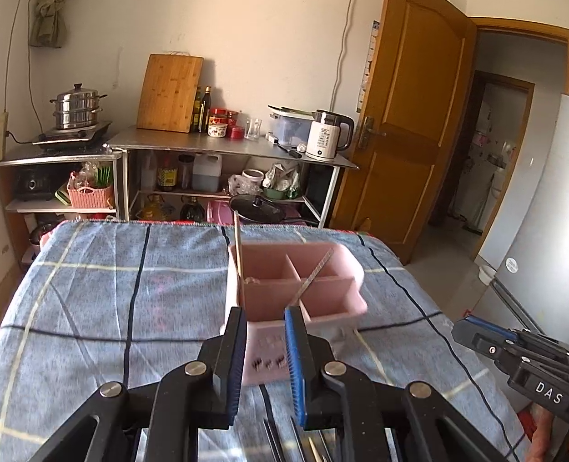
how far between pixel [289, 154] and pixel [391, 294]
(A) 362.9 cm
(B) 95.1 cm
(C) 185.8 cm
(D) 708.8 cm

(B) 95.1 cm

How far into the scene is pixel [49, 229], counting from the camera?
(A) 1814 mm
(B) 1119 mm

(B) 1119 mm

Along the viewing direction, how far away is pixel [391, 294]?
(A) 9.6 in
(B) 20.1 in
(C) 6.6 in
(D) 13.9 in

(B) 20.1 in

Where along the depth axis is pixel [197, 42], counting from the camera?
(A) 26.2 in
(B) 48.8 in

(B) 48.8 in

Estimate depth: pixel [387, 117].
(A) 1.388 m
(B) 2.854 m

(A) 1.388 m

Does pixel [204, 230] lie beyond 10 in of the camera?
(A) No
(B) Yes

(B) Yes

